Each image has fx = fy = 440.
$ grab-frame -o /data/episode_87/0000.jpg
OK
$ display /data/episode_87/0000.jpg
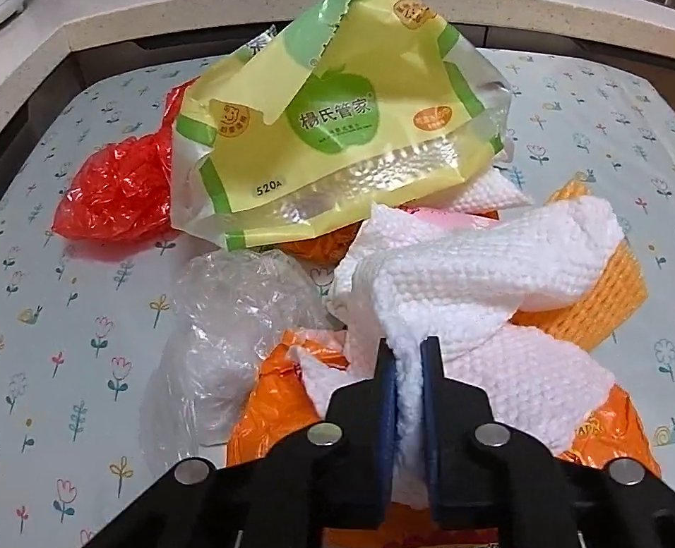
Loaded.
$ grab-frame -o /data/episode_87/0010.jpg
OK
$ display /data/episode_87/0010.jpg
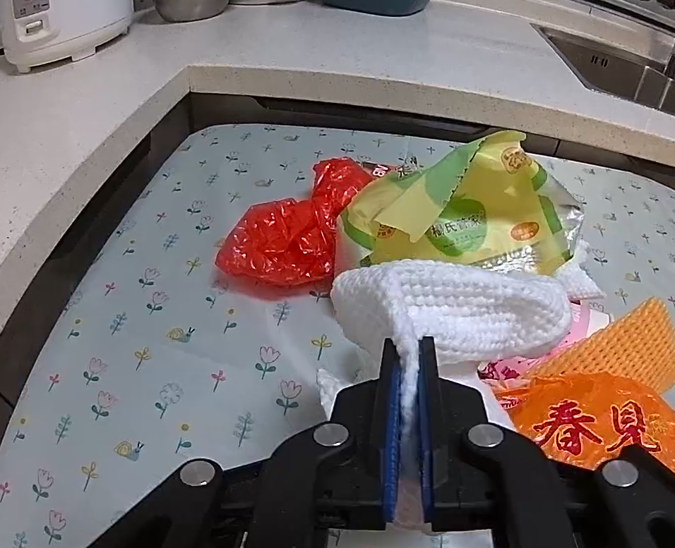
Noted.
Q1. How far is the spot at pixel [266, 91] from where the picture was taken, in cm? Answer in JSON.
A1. {"answer_cm": 50.5}

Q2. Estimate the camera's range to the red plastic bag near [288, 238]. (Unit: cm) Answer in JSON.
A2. {"answer_cm": 32.4}

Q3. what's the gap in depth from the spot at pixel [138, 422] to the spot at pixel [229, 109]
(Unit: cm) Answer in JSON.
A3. {"answer_cm": 27.7}

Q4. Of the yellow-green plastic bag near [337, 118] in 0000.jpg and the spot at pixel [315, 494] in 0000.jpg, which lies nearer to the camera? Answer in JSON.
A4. {"answer": "spot at pixel [315, 494] in 0000.jpg"}

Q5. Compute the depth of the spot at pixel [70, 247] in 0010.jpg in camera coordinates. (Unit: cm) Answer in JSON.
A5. {"answer_cm": 34.0}

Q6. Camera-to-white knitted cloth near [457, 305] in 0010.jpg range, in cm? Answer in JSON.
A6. {"answer_cm": 15.1}

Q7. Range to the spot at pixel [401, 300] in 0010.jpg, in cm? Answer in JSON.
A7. {"answer_cm": 14.4}

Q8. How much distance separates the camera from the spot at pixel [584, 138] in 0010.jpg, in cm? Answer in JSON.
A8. {"answer_cm": 47.8}

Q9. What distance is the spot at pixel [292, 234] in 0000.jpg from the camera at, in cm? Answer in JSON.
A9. {"answer_cm": 20.4}

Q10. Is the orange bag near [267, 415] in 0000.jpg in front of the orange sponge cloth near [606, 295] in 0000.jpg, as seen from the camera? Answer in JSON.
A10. {"answer": true}

